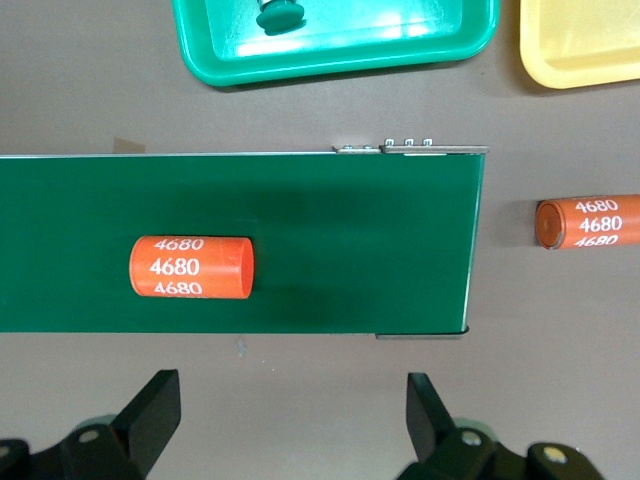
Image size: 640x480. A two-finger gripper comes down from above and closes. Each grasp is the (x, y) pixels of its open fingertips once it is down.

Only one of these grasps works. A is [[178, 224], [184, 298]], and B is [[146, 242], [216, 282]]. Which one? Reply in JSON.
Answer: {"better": "A", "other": "too_narrow"}

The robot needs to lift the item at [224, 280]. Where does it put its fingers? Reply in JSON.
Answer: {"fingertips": [[193, 222], [200, 301]]}

